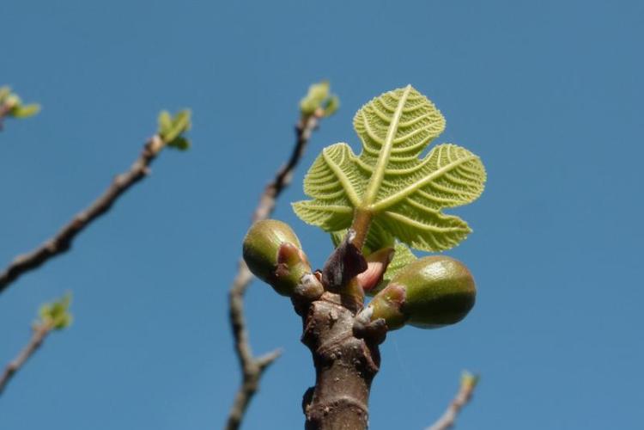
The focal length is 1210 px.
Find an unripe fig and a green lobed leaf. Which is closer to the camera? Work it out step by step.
Unripe fig: pixel (427, 294), depth ≈ 26.5 cm
Green lobed leaf: pixel (394, 176), depth ≈ 29.2 cm
Depths: 26.5 < 29.2
Answer: unripe fig
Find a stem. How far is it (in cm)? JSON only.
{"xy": [361, 227], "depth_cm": 28.3}
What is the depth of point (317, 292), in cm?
26.2
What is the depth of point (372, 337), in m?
0.253
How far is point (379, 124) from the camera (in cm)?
29.9
